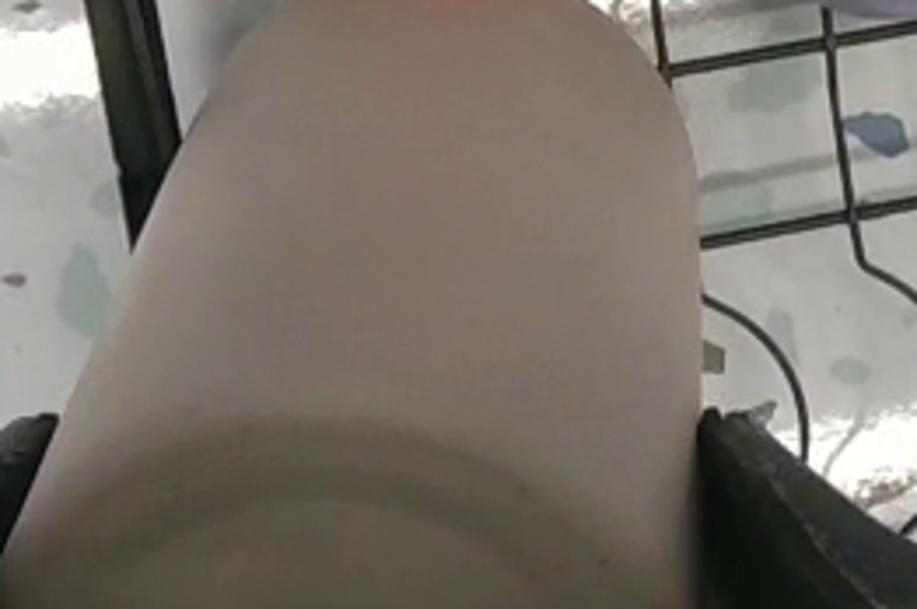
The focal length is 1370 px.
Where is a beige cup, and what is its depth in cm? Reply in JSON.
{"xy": [411, 411], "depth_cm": 10.3}
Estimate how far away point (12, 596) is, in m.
0.106
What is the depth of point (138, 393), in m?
0.108
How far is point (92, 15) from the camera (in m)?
0.229
